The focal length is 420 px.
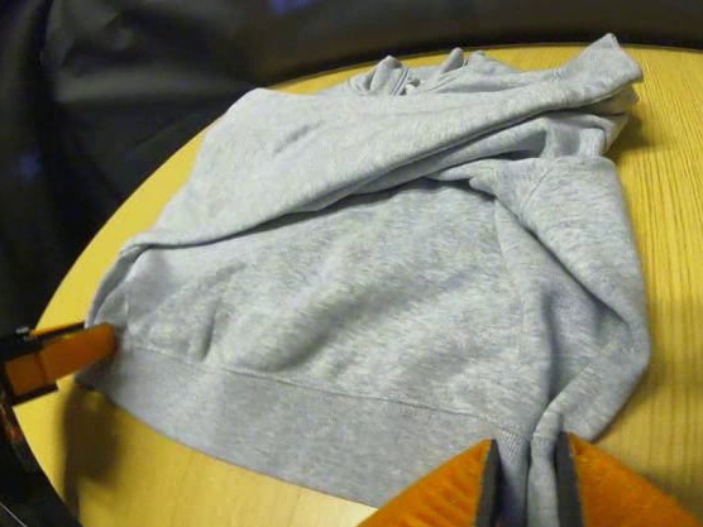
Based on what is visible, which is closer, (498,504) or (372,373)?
(498,504)

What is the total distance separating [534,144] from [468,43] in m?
0.407

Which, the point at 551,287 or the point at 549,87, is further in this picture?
the point at 549,87

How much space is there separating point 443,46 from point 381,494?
61.1 cm

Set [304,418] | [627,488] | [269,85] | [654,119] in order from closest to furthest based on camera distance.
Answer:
[627,488], [304,418], [654,119], [269,85]

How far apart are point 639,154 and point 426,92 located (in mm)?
215

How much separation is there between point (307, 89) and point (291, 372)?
1.827ft

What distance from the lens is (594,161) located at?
17.8cm

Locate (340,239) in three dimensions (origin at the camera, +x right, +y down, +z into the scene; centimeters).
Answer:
(-0.7, -1.7, 25.4)

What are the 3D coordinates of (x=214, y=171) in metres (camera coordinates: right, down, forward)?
(-0.143, -0.098, 0.378)

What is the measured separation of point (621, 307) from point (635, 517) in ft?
0.328

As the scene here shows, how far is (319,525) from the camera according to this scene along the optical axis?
0.145 meters

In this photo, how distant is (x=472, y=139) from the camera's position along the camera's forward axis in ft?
0.740

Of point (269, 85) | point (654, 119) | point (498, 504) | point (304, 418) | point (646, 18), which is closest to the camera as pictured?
point (498, 504)

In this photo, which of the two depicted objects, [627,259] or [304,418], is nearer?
[627,259]

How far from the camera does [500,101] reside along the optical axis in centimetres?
21.9

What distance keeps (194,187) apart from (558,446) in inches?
15.47

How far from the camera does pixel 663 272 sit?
0.150m

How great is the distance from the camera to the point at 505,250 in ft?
0.618

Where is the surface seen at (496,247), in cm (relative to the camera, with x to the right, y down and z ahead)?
(7.3, -1.0, 19.7)

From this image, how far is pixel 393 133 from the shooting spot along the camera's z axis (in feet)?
0.864

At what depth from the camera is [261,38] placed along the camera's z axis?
1.977ft

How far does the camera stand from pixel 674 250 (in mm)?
155
